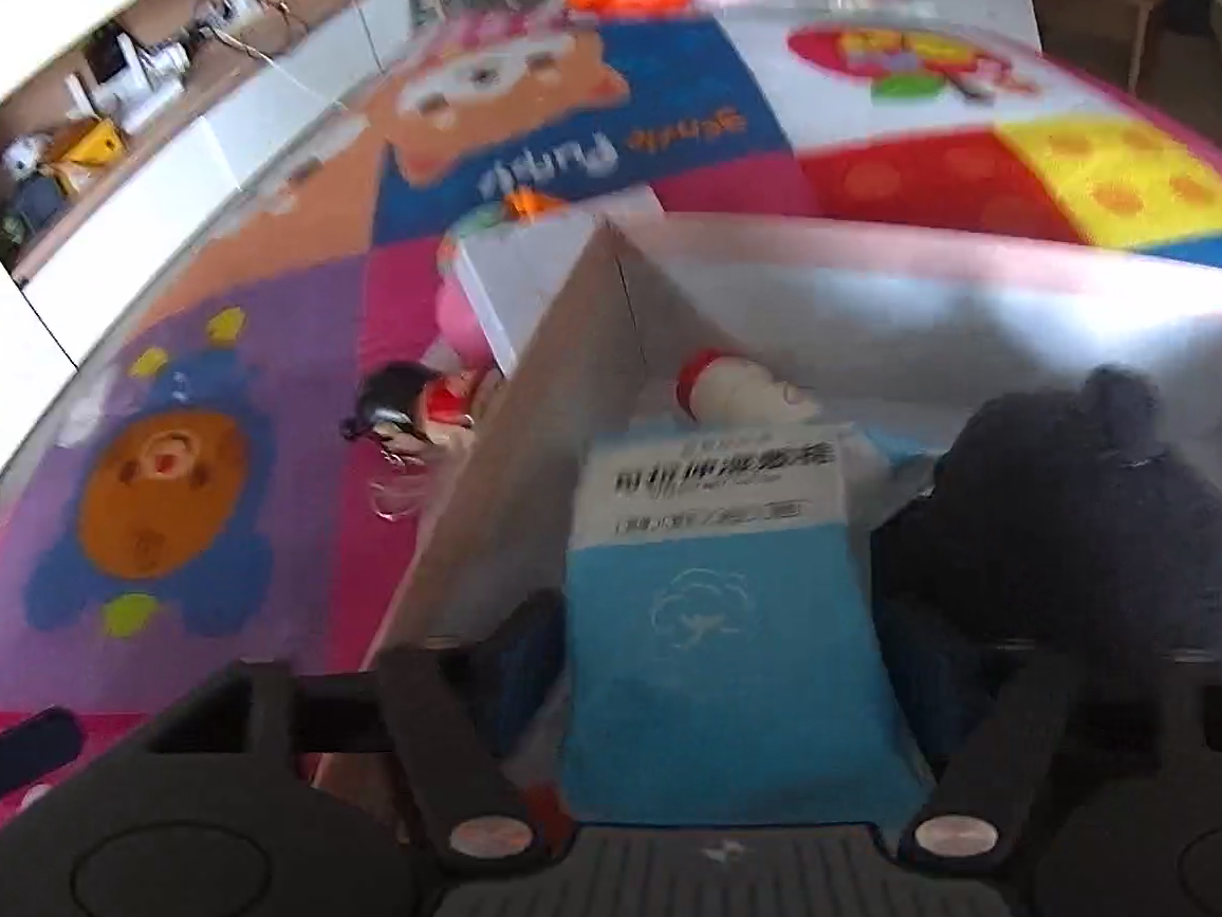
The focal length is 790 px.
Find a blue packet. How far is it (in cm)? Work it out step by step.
Pixel: (730, 657)
Edge pixels: (566, 617), (873, 622)
Size in the image = √((873 - 566)² + (622 - 617)²) = 307 px
Physical size ≈ 4.8 cm
Distance = focal length × physical size / size in the image = 790 × 4.8 / 307 = 12.4 cm
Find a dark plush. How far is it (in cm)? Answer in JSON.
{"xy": [1100, 519], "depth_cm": 14.1}
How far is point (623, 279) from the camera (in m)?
0.23
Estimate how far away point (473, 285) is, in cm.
23.8
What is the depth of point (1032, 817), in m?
0.06
